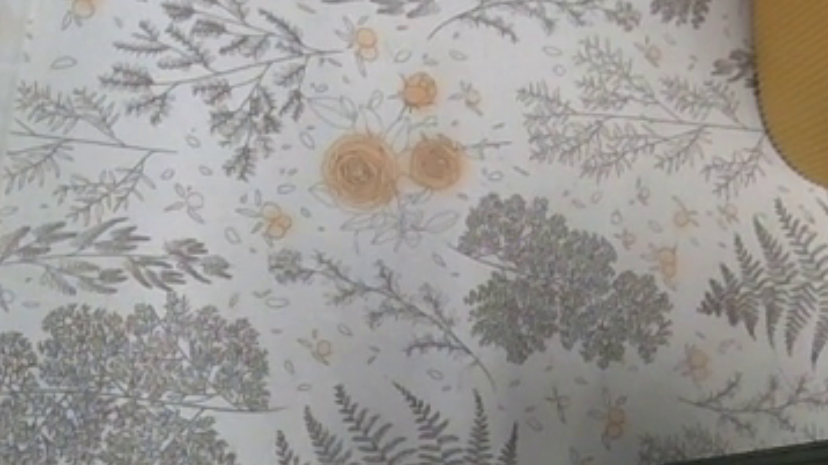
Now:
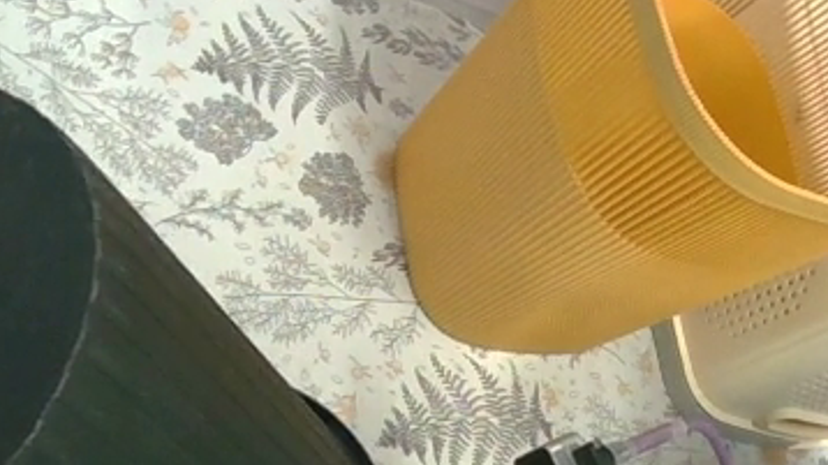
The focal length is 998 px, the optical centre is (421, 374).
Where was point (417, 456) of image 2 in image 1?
[745, 328]
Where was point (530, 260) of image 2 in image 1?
out of view
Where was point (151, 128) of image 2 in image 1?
out of view
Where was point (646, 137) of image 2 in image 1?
out of view
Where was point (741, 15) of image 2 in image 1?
out of view
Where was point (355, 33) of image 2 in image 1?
out of view
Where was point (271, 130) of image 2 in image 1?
out of view
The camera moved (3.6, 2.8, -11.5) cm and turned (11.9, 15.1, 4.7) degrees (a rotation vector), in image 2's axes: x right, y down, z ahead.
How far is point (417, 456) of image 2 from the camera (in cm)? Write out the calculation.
In image 1: (745, 328)
Lens distortion: small
Without the rotation = (745, 328) rotated by (-11.9, -15.1, -4.7) degrees = (476, 520)
Disparity in y = 520 - 456 = 64 px
Pixels from centre = 520 - 374 = 146 px
Depth = (focal length * move down - pixels from centre * move ahead) / disparity = (998 * 2.8 - 146 * (-11.5)) / 64 = (2794.4 - (-1679)) / 64 = 4473.4 / 64 = 69.9 cm
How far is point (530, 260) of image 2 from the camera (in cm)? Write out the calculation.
In image 1: out of view, so can't triangulate
Depth by eye ~ 64.9 cm
